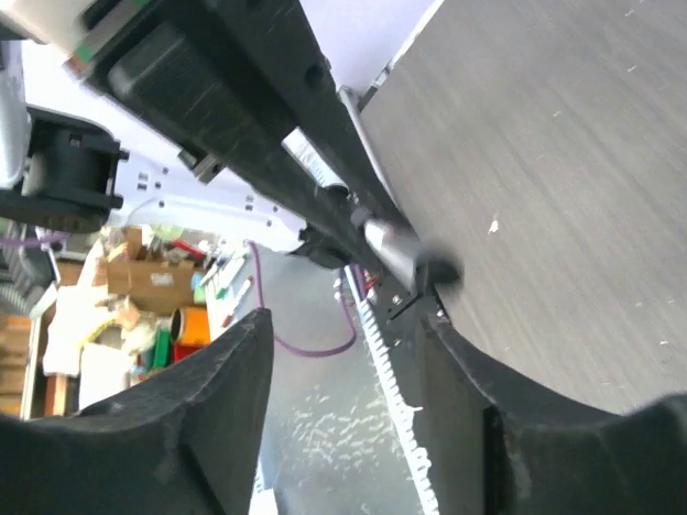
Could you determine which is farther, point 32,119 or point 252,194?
point 252,194

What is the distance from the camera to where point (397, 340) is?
0.592 metres

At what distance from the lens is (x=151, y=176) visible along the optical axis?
1.492ft

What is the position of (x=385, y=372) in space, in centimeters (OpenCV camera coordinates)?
(5.4, 14.6, 60.1)

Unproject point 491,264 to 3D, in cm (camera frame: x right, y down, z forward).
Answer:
(15.8, 0.8, 50.3)

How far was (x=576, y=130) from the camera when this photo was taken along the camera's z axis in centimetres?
44.8

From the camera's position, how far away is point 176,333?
305.0 cm

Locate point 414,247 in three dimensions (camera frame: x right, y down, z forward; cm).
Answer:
(2.8, -0.4, 19.0)

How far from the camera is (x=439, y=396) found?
0.107 m

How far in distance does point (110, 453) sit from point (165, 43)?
115 mm

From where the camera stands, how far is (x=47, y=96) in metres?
0.651

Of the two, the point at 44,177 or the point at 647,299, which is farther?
the point at 44,177

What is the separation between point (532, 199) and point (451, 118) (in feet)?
0.550

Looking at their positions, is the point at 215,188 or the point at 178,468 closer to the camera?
the point at 178,468

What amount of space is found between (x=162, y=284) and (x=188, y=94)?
311.4 cm

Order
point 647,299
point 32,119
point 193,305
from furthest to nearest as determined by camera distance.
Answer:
point 193,305
point 32,119
point 647,299

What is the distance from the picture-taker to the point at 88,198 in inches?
16.52

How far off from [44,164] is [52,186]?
0.020m

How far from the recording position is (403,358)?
1.904ft

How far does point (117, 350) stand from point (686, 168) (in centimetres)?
353.7

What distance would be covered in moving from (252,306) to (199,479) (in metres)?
0.875

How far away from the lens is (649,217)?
1.259ft

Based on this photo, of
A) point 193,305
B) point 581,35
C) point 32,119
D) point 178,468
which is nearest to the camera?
point 178,468
